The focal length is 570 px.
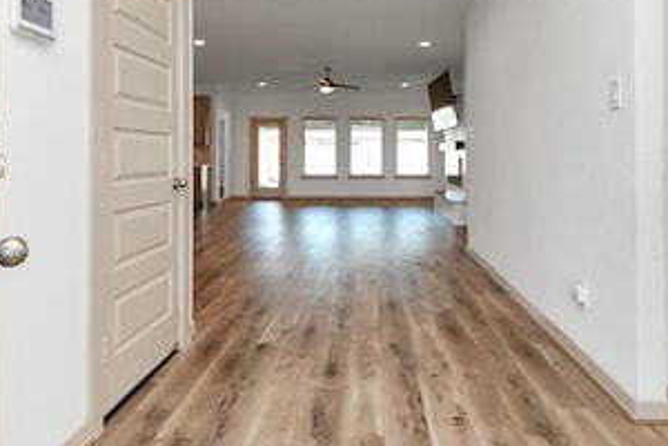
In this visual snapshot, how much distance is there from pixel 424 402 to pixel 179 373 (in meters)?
1.18

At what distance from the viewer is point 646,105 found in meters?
2.12

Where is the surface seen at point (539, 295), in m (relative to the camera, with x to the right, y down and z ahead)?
(1.29, 0.43, 3.56)

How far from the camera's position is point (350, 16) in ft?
19.9

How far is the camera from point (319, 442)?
7.23 ft

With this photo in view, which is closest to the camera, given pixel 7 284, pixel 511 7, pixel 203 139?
pixel 7 284

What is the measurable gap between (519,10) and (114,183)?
9.65ft

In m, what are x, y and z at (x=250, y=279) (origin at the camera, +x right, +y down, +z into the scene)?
(-0.70, 0.45, 5.03)

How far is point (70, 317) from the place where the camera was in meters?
2.07

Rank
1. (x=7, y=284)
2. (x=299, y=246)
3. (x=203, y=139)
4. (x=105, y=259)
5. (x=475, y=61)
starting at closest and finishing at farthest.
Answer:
(x=7, y=284) < (x=105, y=259) < (x=475, y=61) < (x=299, y=246) < (x=203, y=139)

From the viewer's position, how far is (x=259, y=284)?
4857 mm

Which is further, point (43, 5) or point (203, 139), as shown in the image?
point (203, 139)

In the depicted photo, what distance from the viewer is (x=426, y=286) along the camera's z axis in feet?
15.5

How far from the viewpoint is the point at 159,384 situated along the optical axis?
2.76 meters

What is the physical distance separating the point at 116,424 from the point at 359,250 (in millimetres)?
4241

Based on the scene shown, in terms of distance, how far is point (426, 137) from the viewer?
1319 centimetres

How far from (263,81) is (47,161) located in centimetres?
1011

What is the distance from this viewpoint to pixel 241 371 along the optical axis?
2.92m

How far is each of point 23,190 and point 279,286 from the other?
10.2 ft

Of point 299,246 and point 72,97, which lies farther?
point 299,246

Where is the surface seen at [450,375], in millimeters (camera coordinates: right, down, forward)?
(573, 710, 2828)

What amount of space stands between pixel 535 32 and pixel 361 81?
8.23 meters

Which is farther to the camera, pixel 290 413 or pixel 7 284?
pixel 290 413
